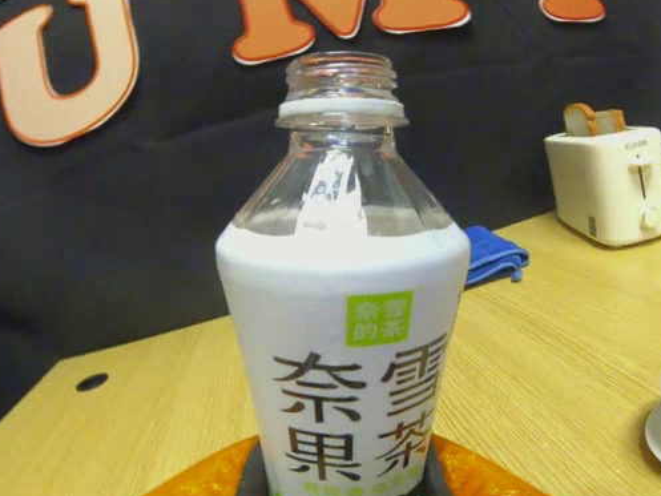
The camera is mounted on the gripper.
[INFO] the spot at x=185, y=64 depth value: 54.9 centimeters.
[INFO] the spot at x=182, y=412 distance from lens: 35.9 centimeters.
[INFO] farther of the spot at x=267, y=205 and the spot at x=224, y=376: The spot at x=224, y=376.
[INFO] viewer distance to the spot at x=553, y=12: 58.0 centimeters.
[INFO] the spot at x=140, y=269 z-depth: 61.7 centimeters.
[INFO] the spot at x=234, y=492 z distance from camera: 9.7 centimeters.
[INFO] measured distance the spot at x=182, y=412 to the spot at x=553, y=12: 88.5 centimeters.
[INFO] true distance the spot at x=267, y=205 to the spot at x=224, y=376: 38.2 centimeters.
